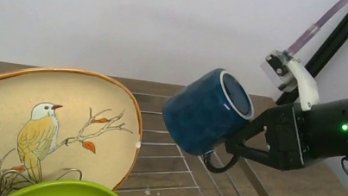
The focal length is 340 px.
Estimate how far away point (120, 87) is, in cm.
30.7
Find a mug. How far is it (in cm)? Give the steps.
Position in the image: (207, 109)
Edges: (179, 146), (250, 99)
Size in the image = √((250 − 179)² + (146 − 99)²) = 85 px
Actual size ≈ 10.4 cm
Distance from the camera = focal length × actual size / size in the image = 340 × 10.4 / 85 = 41.6 cm
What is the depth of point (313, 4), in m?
0.73
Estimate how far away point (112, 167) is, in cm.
37.9
